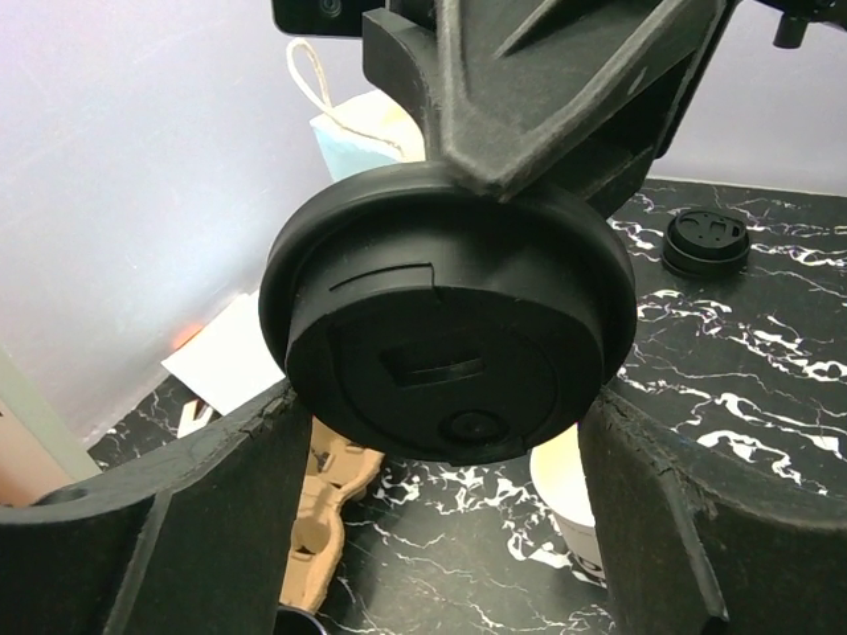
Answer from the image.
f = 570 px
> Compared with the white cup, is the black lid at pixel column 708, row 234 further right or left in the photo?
Right.
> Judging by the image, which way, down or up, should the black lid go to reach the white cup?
Down.
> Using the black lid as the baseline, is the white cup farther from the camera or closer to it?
Closer.
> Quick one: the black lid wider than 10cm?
No.
